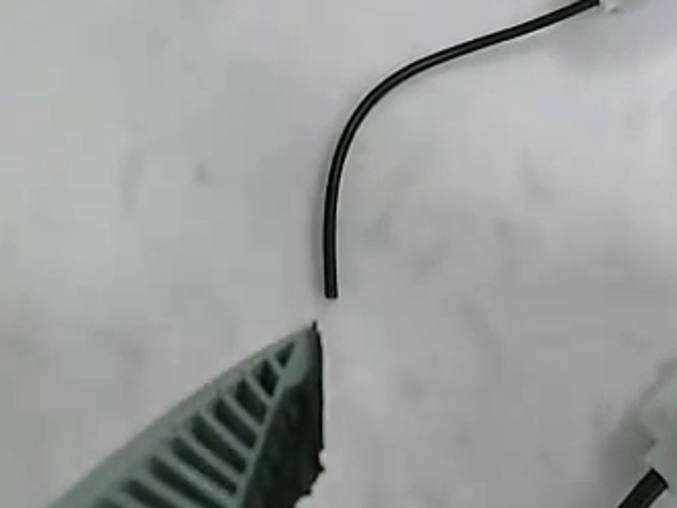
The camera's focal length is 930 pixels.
The point at [276, 449] has a depth from the camera of 10.9 centimeters.
Of the point at [449, 241] and the point at [160, 437], the more remote from the camera is the point at [449, 241].
The depth at the point at [339, 433] is 21.8 centimeters.
The distance from the camera to the point at [219, 60] is 23.9 centimeters.
The point at [639, 35] has a depth from the camera of 24.0 centimeters.
Along the camera's viewing axis, the point at [172, 258] is 22.6 centimeters out.
